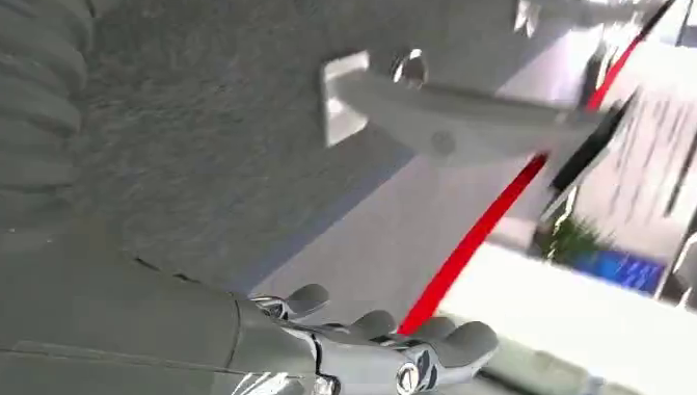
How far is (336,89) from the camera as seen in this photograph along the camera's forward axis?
5.785ft

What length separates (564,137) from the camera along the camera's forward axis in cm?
128.2

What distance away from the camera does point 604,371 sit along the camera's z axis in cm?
277.6

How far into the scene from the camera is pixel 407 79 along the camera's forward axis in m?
2.22

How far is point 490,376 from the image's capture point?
3405 mm
